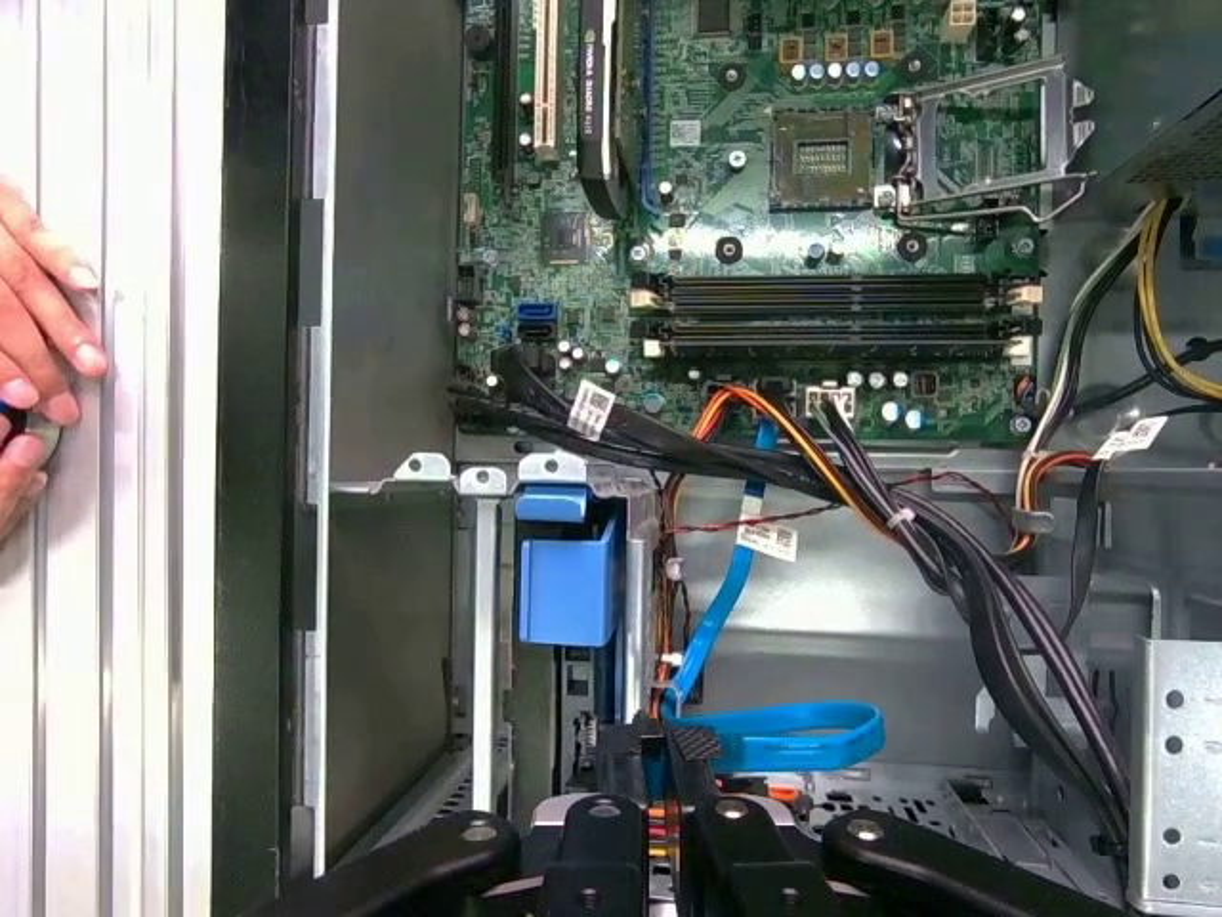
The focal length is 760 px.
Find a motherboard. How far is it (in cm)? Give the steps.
Position in the image: (783, 199)
Edges: (461, 222), (1043, 222)
Size in pixels = 1043 - 461 = 582 px
Physical size ≈ 24.7 cm
Distance = focal length * physical size / size in pixels = 760 * 24.7 / 582 = 32.3 cm
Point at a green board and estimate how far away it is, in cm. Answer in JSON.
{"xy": [711, 134], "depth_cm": 32.8}
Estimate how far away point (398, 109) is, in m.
0.269
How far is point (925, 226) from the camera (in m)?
0.313
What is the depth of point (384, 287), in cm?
26.0
